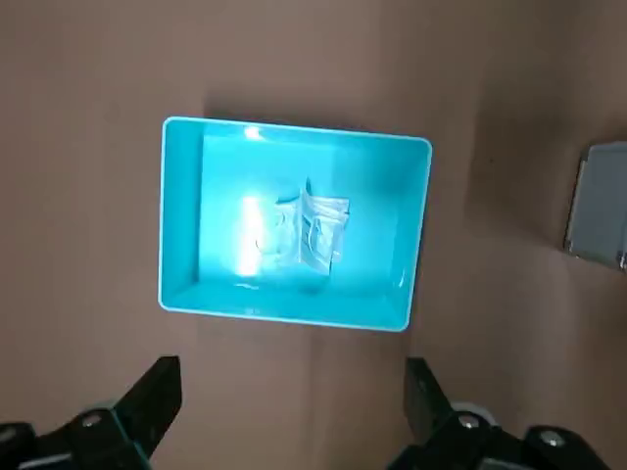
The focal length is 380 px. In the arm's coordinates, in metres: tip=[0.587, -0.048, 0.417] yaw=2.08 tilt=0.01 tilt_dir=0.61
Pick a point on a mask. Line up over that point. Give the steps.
Mask: pixel (303, 229)
Spot straight below the gripper: (314, 236)
Error right in the picture ≈ -0.017 m
Error up in the picture ≈ 0.011 m
Picture right, in the arm's axes = (cos(yaw), sin(yaw)) = (cos(2.08), sin(2.08)) = (-0.487, 0.873)
Picture up, in the arm's axes = (-sin(yaw), cos(yaw)) = (-0.873, -0.487)
Move = error right * picture right + error up * picture up = -0.017 * (-0.487, 0.873) + 0.011 * (-0.873, -0.487) = (-0.001, -0.020) m
Goal = tip + move = (0.587, -0.048) + (-0.001, -0.020) = (0.586, -0.068) m
Length of the move = sqrt((-0.001)^2 + (-0.020)^2) = 0.02002 m
Lined up already (within 0.02 m)? 0.02002 >= 0.02, so no
